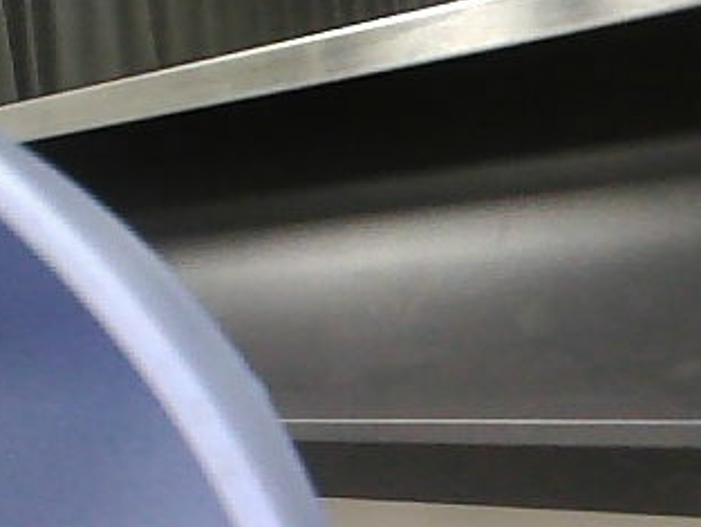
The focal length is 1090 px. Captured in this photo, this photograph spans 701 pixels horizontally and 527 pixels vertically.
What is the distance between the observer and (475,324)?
13.73 inches

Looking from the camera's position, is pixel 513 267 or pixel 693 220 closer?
pixel 693 220

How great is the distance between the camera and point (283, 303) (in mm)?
395

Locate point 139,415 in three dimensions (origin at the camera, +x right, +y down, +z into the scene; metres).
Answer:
(-0.026, 0.019, 0.133)

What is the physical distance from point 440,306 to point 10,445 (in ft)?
0.764

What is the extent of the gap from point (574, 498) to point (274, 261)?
151 millimetres

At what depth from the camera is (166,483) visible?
0.133 metres

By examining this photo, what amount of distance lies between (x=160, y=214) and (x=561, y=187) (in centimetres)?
17.6

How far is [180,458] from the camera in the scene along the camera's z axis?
0.132m

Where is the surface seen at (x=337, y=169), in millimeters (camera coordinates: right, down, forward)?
(-5, -33, 395)

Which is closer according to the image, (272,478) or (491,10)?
(272,478)

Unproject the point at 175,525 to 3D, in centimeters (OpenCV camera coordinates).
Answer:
(-2.2, 3.2, 13.4)

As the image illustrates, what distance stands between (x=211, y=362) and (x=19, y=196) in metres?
0.022

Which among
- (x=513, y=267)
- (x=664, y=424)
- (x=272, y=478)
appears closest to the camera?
(x=272, y=478)

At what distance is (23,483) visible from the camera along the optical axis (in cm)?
13.9

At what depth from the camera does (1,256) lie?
12.8 centimetres

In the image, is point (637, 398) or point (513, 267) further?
point (513, 267)

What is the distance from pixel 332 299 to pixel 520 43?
11.9 cm

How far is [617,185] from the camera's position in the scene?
33.7 centimetres

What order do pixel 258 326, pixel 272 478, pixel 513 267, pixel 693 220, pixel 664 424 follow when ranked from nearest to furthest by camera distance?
pixel 272 478 < pixel 664 424 < pixel 693 220 < pixel 513 267 < pixel 258 326

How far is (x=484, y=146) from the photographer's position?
35.6 cm

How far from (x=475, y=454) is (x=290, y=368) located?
0.084m

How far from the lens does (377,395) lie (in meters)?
0.355
